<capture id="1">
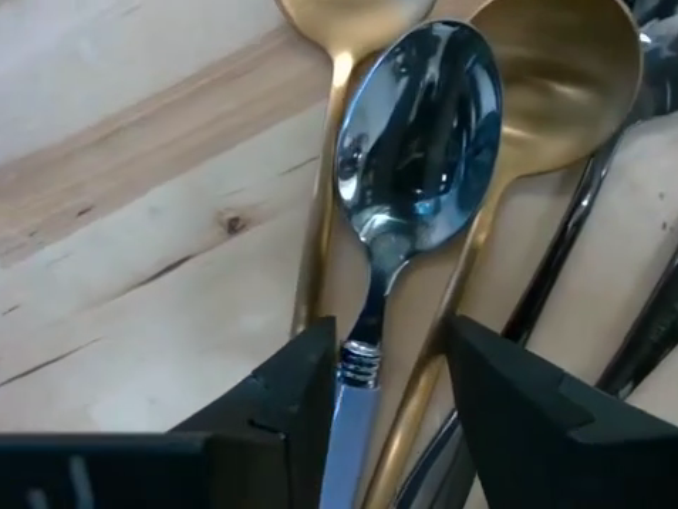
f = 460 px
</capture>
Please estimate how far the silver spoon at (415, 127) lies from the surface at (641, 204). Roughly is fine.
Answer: 56 mm.
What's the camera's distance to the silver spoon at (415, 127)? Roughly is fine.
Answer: 92 mm.
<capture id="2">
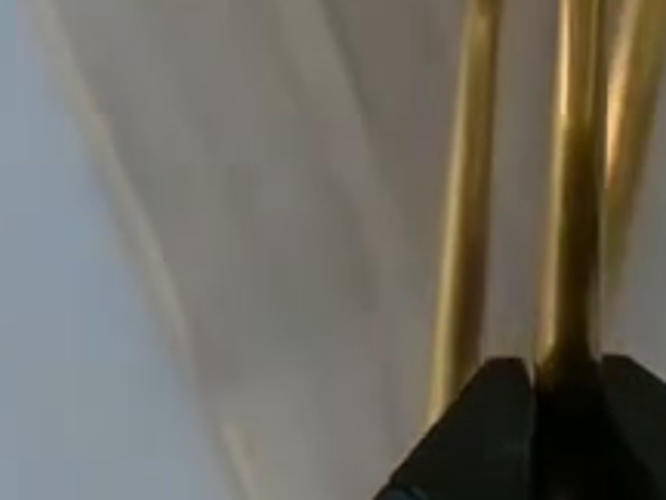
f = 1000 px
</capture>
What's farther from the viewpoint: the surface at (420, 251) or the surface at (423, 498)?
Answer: The surface at (420, 251).
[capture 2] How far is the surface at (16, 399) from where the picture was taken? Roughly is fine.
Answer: 148 mm.
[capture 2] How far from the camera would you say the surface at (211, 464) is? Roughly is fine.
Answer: 150 mm.
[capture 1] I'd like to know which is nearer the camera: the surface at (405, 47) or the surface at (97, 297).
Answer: The surface at (405, 47).
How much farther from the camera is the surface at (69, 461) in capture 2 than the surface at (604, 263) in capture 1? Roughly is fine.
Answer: 46 mm.
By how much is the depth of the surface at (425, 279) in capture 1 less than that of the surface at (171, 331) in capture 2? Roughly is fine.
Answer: 37 mm.
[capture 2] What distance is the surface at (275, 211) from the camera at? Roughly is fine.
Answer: 142 mm.
